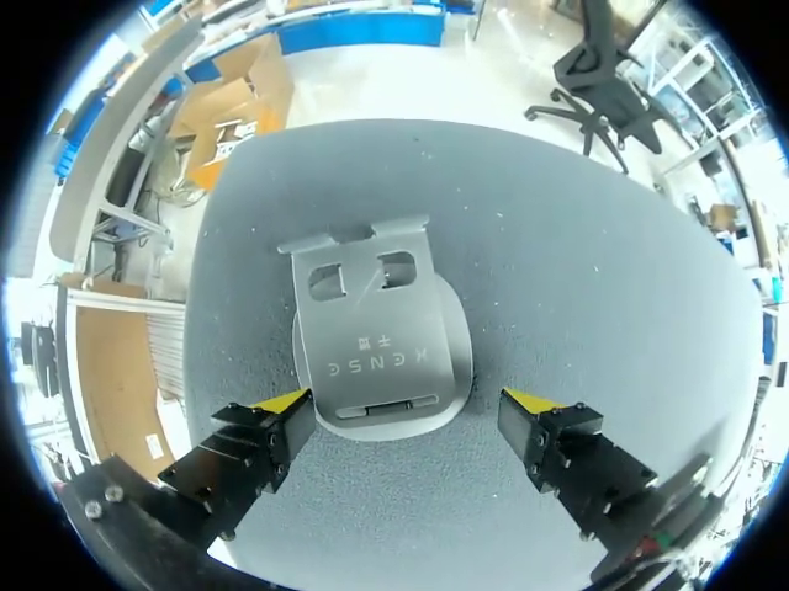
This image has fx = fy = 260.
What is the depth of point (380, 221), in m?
0.128
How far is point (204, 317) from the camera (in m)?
0.121
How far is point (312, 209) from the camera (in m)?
0.127
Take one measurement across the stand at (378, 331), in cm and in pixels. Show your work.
True span ≈ 8.6 cm
Edge pixels: (293, 350), (463, 314)
Span in the image = √((463 − 293)² + (350 − 314)²) = 174 px
